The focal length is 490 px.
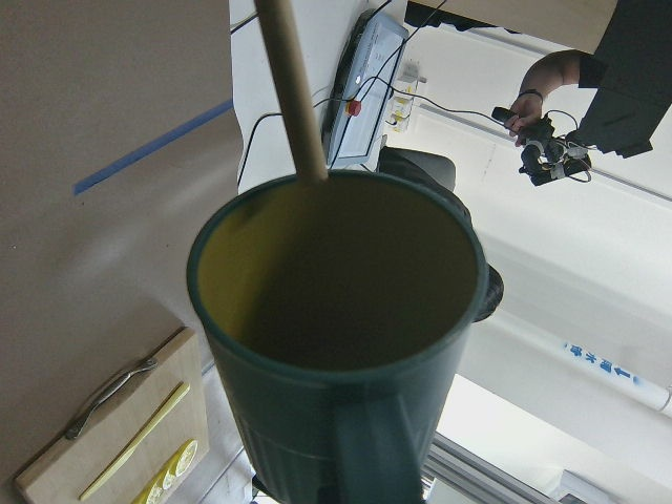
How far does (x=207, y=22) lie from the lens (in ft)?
1.412

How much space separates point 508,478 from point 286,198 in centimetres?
65.3

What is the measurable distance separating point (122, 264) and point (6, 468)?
21.8 centimetres

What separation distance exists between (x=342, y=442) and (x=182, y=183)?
1.451ft

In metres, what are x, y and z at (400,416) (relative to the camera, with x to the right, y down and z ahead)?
(0.013, 0.034, 0.102)

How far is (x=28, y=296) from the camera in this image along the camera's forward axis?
390mm

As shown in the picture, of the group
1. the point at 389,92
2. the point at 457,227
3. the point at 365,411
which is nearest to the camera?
the point at 365,411

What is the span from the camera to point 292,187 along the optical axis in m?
0.155

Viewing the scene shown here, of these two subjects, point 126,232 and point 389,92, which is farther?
point 389,92

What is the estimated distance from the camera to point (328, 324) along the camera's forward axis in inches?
7.43

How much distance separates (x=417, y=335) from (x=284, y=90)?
0.302 feet

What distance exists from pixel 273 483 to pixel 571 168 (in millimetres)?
1089

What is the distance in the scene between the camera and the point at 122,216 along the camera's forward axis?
0.444 m

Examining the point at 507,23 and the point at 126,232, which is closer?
the point at 126,232

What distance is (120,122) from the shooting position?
0.396 m

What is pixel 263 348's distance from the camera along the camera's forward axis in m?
0.183

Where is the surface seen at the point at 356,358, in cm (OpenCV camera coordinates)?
(0.8, 4.1, 19.3)

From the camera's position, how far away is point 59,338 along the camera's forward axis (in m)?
0.440

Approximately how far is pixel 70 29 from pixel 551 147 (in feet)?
3.279

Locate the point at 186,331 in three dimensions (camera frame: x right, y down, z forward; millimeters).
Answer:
(-191, 97, 623)

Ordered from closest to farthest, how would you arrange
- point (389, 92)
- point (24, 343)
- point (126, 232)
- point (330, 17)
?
point (24, 343), point (126, 232), point (330, 17), point (389, 92)

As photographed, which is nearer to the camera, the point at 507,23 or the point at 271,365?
the point at 271,365

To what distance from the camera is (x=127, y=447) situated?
59.4 cm
